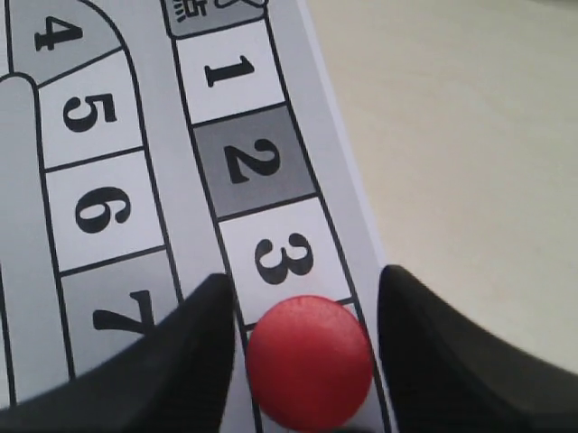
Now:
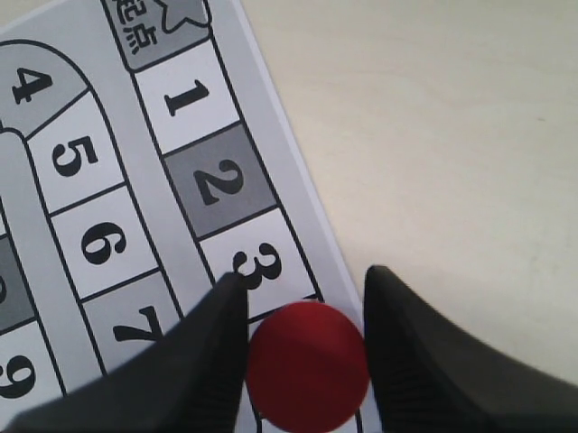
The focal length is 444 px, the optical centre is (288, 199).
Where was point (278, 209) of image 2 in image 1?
[317, 199]
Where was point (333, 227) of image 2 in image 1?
[377, 226]
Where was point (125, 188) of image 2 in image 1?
[141, 152]
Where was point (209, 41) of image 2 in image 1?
[262, 21]
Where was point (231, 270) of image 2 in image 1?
[251, 259]
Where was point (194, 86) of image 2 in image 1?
[239, 61]
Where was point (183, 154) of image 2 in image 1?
[216, 127]
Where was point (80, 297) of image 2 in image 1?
[60, 269]
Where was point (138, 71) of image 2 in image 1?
[181, 38]
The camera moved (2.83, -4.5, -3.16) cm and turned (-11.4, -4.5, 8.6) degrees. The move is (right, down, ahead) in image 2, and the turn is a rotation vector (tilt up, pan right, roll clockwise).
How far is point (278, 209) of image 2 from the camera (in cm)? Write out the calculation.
Match in image 1: (317, 199)
Lens distortion: small
Without the rotation = (317, 199) rotated by (11.4, 4.5, -8.6) degrees = (346, 102)
Shift in y = 102 - 209 = -107 px
Pixels from centre = 102 - 199 = -97 px
Depth = (focal length · move down - pixels from centre · move ahead) / shift = (444 · (-4.5) - (-97) · (-3.16)) / (-107) = (-1998 - 306.52) / (-107) = -2304.52 / (-107) = 21.5 cm
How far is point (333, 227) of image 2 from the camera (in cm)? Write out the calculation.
Match in image 1: (377, 226)
Lens distortion: small
Without the rotation = (377, 226) rotated by (11.4, 4.5, -8.6) degrees = (411, 120)
Shift in y = 120 - 227 = -107 px
Pixels from centre = 120 - 199 = -79 px
Depth = (focal length · move down - pixels from centre · move ahead) / shift = (444 · (-4.5) - (-79) · (-3.16)) / (-107) = (-1998 - 249.64) / (-107) = -2247.64 / (-107) = 21.0 cm
